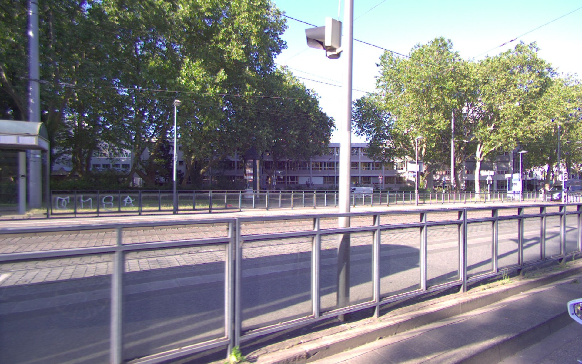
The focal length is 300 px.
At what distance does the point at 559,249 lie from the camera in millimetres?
5037

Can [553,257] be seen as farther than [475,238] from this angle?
No

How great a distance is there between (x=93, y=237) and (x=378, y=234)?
8.03 m

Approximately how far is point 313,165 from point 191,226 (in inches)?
2402

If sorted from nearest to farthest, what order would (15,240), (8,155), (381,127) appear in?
(15,240) → (8,155) → (381,127)

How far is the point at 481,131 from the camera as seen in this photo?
3982 centimetres

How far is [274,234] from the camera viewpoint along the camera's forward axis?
29.6 feet

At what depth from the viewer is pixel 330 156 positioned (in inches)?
2630

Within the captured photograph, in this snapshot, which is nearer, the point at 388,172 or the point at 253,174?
the point at 253,174

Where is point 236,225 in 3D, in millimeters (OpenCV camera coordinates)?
(-2027, 1420, 10598)

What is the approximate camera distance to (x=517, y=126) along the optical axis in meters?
37.0

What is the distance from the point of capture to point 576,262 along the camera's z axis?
501cm

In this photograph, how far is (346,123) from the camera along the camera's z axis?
9.15ft

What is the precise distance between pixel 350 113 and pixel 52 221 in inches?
388

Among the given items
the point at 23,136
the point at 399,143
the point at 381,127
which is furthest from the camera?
the point at 399,143

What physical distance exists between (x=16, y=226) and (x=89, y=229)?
65.3 inches

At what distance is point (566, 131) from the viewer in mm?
50180

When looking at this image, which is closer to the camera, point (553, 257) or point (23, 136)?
point (553, 257)

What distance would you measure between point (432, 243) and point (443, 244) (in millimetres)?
223

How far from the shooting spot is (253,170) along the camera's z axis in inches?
1090

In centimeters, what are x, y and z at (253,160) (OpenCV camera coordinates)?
(-368, -210, 2762)

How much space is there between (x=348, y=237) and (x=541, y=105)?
40.1 m

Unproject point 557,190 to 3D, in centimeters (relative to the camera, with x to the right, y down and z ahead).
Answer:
(2789, 66, 3145)
